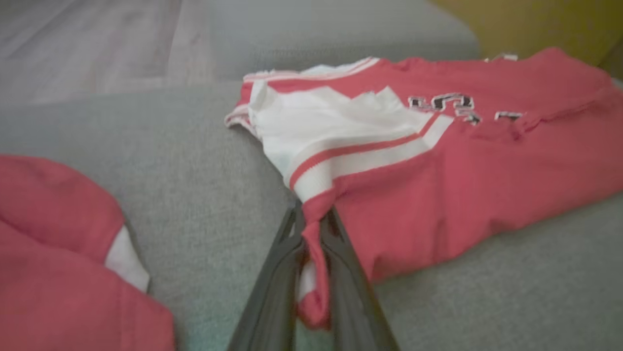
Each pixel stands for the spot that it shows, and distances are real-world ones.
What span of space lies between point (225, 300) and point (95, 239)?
0.203 feet

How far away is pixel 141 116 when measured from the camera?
193mm

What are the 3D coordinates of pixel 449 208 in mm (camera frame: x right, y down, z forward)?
(76, 18, 131)

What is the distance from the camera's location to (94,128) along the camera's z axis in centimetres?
18.0

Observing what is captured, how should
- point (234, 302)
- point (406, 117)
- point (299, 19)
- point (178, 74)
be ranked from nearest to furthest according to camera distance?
point (234, 302)
point (406, 117)
point (299, 19)
point (178, 74)

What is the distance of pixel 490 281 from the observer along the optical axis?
11.4cm

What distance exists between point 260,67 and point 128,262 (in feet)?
1.239

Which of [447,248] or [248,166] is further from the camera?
[248,166]

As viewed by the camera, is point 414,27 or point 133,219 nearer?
point 133,219

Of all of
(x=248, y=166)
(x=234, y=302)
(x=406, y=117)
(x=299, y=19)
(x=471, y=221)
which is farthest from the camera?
(x=299, y=19)

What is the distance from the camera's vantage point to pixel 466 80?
25.6cm

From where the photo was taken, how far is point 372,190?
0.418 ft

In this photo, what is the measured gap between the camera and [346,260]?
0.070 meters

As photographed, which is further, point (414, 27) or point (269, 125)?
point (414, 27)

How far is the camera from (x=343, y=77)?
0.806 ft

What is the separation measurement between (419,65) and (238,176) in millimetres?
246

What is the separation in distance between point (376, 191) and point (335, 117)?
0.063 m

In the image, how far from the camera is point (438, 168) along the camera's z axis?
0.491ft

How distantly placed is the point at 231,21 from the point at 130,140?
1.357 feet

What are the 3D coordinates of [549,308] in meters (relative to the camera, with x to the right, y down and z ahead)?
(0.115, 0.064, 0.107)

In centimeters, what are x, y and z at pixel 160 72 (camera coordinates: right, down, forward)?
(-60.7, -41.4, 96.5)

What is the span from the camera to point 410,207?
127 millimetres

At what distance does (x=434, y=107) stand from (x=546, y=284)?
14.8 centimetres
